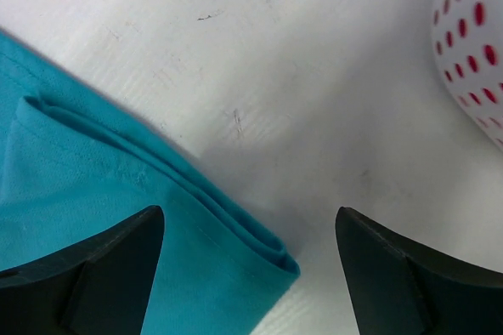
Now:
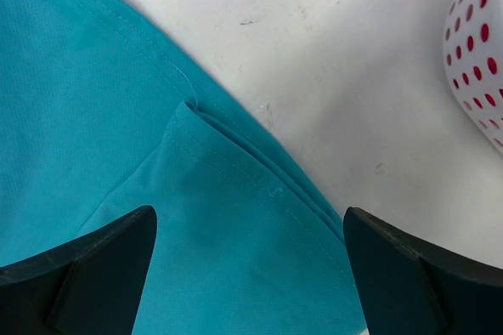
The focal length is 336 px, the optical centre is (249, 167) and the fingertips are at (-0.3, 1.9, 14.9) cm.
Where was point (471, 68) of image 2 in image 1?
[465, 58]
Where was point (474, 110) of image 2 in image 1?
[471, 107]
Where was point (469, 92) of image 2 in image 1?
[464, 86]
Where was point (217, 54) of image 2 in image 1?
[174, 56]
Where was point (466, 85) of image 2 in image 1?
[461, 78]
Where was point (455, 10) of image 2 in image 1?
out of view
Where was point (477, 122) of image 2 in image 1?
[476, 119]
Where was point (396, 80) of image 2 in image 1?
[380, 74]
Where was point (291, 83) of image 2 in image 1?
[260, 84]
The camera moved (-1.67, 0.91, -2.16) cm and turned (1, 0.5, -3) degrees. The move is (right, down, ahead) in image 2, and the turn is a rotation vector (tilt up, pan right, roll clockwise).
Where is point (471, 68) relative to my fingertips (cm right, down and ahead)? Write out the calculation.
In image 1: (465, 58)
Lens distortion: small
With the camera's turn undone = (465, 58) rotated by (-1, -0.5, 3) degrees = (465, 76)
Shift in y = 76 - 68 = 8 px, too small to triangulate
Estimated depth ≈ 13.0 cm
Right of the camera = (x - centre x) * depth / focal length = (471 - 249) * 13.0 / 336 = 8.6 cm
Down from the camera = (y - centre y) * depth / focal length = (68 - 167) * 13.0 / 336 = -3.8 cm
From the fingertips = (right, down, depth) - fingertips = (8.6, -3.8, 13.0) - (-0.3, 1.9, 14.9) = (8.9, -5.7, -1.9) cm
Would closing now pinch that exact spot? no
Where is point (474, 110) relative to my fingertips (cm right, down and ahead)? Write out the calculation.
In image 1: (471, 107)
Lens distortion: small
With the camera's turn undone = (471, 107) rotated by (-1, -0.5, 3) degrees = (469, 125)
Shift in y = 125 - 110 = 15 px
Pixels from centre = 125 - 167 = -42 px
Depth = (focal length * move down - pixels from centre * move ahead) / shift = (336 * 0.91 - (-42) * (-2.16)) / 15 = (305.76 - 90.72) / 15 = 215.04 / 15 = 14.3 cm
Right of the camera = (x - centre x) * depth / focal length = (474 - 249) * 14.3 / 336 = 9.6 cm
Down from the camera = (y - centre y) * depth / focal length = (110 - 167) * 14.3 / 336 = -2.4 cm
From the fingertips = (right, down, depth) - fingertips = (9.6, -2.4, 14.3) - (-0.3, 1.9, 14.9) = (9.9, -4.3, -0.6) cm
Would closing now pinch that exact spot? no
